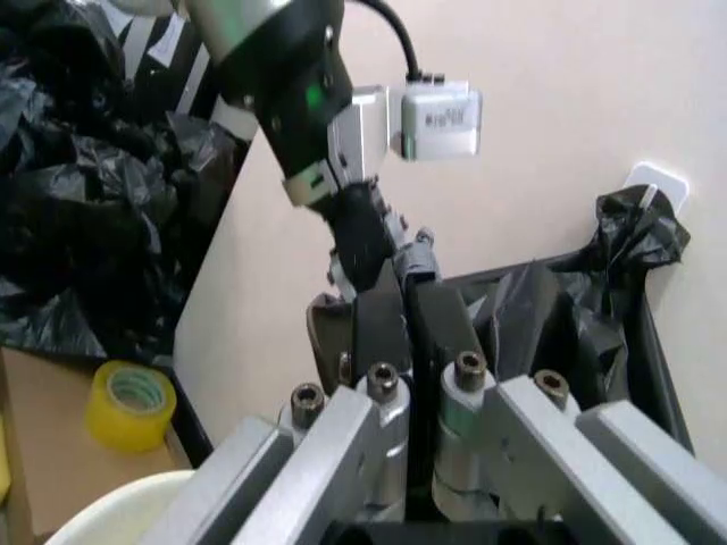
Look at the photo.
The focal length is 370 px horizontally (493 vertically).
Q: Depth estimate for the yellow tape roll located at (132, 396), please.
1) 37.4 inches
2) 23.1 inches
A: 2
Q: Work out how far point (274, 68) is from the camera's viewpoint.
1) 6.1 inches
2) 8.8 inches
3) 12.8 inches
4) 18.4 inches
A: 1
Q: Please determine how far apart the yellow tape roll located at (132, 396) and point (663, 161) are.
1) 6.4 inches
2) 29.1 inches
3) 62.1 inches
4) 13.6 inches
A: 2
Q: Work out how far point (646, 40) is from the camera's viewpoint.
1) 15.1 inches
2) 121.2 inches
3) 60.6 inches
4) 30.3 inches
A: 1
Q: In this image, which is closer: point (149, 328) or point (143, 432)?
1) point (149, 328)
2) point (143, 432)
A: 2
